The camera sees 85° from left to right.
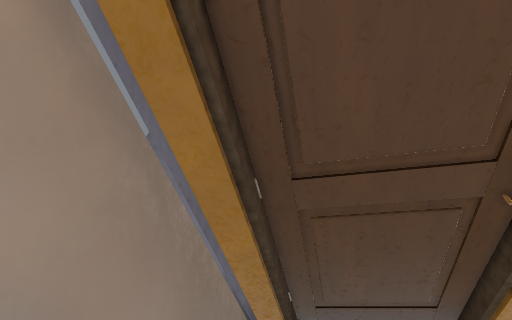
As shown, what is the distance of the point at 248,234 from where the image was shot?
900mm

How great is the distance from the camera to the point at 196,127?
0.65 meters

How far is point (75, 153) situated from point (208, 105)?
10.96 inches

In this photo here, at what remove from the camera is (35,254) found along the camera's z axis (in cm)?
39.9

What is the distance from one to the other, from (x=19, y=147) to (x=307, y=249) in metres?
0.98

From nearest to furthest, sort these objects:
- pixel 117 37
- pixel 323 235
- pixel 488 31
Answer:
pixel 117 37
pixel 488 31
pixel 323 235

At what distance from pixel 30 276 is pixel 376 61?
740mm

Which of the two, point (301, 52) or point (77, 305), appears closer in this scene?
point (77, 305)

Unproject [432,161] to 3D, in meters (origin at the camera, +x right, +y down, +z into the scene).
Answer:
(0.503, 0.004, 0.795)

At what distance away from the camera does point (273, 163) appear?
33.08 inches

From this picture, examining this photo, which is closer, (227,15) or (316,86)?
(227,15)

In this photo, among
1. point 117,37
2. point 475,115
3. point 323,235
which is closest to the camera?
point 117,37

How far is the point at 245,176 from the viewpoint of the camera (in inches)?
30.57

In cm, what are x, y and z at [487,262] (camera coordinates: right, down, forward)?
(87.5, 38.7, 105.4)

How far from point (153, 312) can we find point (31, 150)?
44.9cm

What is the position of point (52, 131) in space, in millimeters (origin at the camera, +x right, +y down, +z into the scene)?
(-326, -46, 446)

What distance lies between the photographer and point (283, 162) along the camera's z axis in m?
0.83

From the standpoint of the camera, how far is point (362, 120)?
725 mm

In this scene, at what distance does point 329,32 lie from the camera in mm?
598

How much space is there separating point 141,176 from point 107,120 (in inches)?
6.05

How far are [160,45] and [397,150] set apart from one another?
0.65 meters

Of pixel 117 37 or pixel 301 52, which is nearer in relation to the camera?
pixel 117 37

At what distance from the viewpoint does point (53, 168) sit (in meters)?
0.44
